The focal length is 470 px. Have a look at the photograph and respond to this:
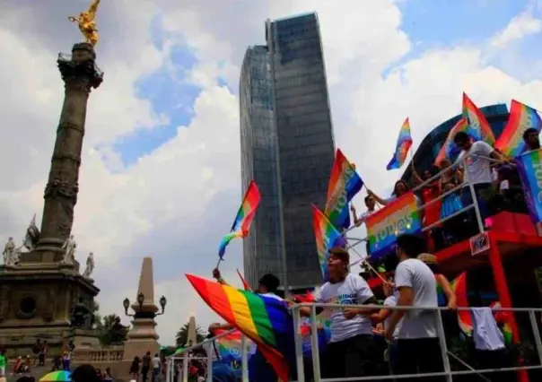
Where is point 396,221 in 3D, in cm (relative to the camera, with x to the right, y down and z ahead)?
(201, 48, 758)

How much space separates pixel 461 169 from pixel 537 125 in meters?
2.23

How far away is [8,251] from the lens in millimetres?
33750

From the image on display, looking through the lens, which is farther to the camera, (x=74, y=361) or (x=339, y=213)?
(x=74, y=361)

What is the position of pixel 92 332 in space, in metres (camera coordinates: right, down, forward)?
(-11.81, 9.37, 31.33)

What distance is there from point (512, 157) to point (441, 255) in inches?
75.8

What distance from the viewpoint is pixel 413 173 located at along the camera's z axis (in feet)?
29.5

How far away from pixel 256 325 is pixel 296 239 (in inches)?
2489

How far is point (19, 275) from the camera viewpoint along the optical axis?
32438 millimetres

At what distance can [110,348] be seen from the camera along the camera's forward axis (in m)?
24.0

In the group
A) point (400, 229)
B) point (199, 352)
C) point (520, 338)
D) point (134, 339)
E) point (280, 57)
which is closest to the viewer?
point (520, 338)

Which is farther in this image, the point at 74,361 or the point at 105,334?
the point at 105,334

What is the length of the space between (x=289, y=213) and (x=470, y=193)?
61.9 m

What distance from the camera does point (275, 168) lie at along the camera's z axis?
72.2 meters

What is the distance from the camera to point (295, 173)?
69688 millimetres

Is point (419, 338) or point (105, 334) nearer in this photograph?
point (419, 338)

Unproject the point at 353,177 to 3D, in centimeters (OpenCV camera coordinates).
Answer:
(169, -29, 973)

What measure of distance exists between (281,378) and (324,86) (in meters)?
71.2

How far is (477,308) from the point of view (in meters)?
4.27

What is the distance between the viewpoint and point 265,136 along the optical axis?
7362cm

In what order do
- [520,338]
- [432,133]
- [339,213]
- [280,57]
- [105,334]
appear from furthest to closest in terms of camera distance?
[280,57], [105,334], [432,133], [339,213], [520,338]

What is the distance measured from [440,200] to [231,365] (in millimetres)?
3988

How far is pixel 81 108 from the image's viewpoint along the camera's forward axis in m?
38.7
